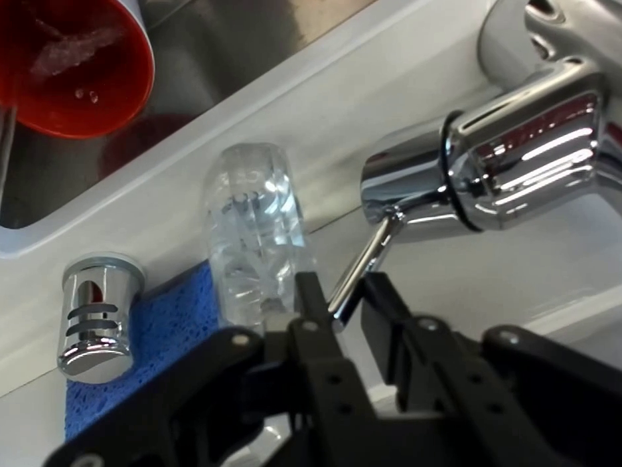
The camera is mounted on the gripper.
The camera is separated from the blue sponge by 0.264 meters.
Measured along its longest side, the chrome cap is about 0.067 meters.
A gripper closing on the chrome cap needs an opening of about 0.035 meters.
